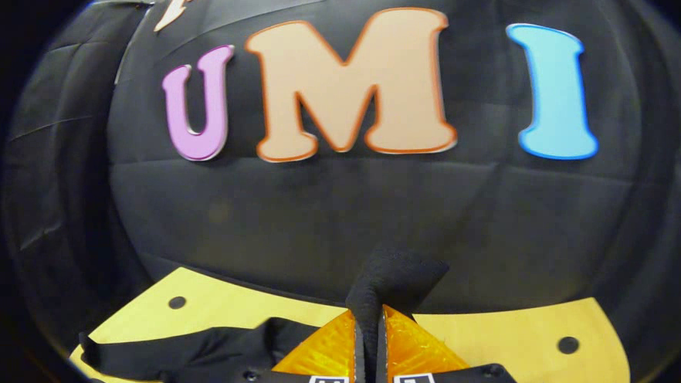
- From the camera, how far is pixel 220,196?
- 53.1cm
- please estimate depth for pixel 271,262
- 53.3cm
- Next: pixel 167,195 or pixel 478,72, which is closer to the camera?
- Pixel 478,72
- pixel 194,323 further from lens than pixel 163,275
- No
- Pixel 167,195 from pixel 163,275, distance?
- 35.1cm
- what is distance of pixel 235,133 to the camera
- 48.3cm
- How far would I have to move to get from pixel 220,196 to pixel 194,323 in a straight line?
- 31.9cm
